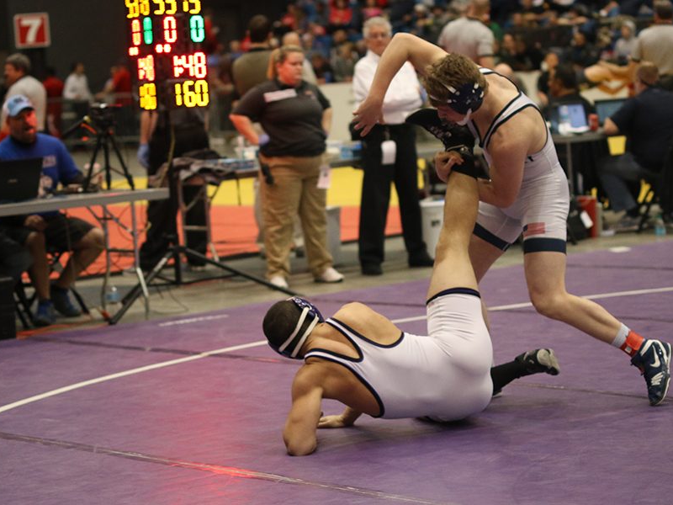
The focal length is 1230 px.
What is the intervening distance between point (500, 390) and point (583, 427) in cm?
76

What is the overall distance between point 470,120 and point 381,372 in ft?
4.05

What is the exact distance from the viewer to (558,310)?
544 centimetres

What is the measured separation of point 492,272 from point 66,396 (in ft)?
14.5

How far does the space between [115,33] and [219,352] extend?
24.2 m

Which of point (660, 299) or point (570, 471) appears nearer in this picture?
point (570, 471)

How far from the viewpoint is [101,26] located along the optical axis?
98.0 ft

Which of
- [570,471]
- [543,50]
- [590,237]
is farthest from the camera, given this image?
[543,50]

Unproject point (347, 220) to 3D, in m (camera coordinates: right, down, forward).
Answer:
(0.12, -0.35, 13.65)

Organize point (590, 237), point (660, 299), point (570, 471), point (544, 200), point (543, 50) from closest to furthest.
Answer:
point (570, 471)
point (544, 200)
point (660, 299)
point (590, 237)
point (543, 50)

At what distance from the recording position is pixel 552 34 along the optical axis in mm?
22374

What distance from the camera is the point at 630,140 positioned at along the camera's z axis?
39.1 ft

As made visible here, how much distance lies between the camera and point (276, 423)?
565 centimetres

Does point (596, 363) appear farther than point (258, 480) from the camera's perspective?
Yes

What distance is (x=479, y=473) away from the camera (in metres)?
4.66

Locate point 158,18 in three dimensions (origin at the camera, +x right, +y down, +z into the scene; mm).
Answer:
(-1278, -1683, 8858)

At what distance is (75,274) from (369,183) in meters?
2.64

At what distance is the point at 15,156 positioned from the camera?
8850 millimetres

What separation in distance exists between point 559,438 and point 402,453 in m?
0.65

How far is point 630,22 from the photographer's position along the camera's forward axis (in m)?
21.9

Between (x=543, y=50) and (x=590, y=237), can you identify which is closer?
(x=590, y=237)

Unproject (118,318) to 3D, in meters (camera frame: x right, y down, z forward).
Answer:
(-1.51, 0.46, 8.52)

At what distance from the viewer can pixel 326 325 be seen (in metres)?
5.07
